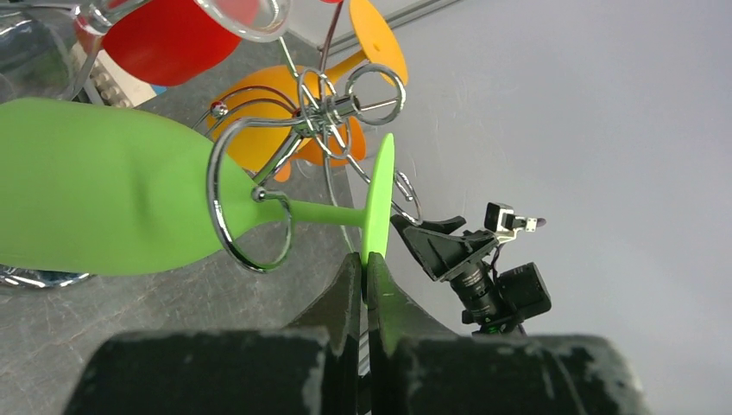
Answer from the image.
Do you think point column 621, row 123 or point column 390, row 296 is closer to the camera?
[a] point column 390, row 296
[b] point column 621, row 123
[a]

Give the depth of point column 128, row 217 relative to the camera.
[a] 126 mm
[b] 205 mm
[a]

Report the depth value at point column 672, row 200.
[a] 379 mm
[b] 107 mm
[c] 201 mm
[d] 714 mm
[d]

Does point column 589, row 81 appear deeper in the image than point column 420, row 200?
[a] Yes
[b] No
[b]

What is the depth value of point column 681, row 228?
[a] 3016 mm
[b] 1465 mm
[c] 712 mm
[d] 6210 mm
[c]

